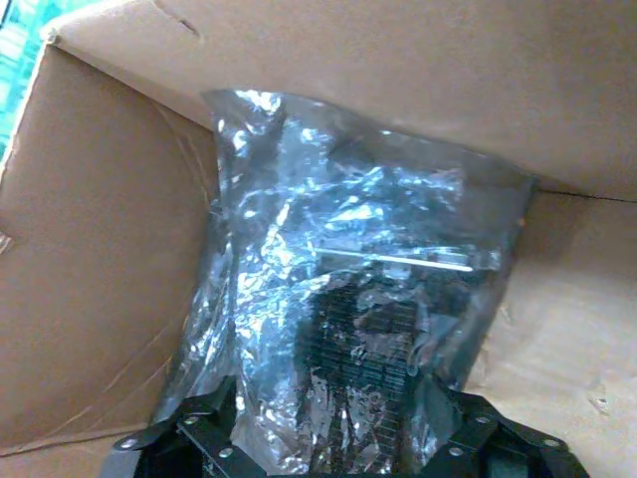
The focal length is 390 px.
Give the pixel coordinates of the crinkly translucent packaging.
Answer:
(300, 220)

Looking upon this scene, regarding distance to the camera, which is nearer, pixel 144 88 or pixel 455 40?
pixel 455 40

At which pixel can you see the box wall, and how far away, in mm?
(91, 259), 237 mm

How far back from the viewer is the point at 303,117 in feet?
0.59

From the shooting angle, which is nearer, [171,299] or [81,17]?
[81,17]

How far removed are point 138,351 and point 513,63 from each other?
279 mm

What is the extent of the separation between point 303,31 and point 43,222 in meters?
0.18

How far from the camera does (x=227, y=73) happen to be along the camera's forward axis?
0.556 feet

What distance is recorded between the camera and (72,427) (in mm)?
252

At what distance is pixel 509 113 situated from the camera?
127 mm

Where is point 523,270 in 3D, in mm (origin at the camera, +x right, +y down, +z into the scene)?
(104, 16, 194)

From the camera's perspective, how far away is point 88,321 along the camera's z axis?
0.799 feet

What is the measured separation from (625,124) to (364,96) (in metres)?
0.08

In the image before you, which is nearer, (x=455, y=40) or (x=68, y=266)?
(x=455, y=40)

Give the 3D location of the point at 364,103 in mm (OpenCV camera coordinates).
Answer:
(19, -53, 154)

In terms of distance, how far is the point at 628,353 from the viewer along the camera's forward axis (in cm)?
16.3

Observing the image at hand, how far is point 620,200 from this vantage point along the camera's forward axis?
0.576 ft

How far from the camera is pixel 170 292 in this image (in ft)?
0.94

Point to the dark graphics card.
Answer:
(360,334)
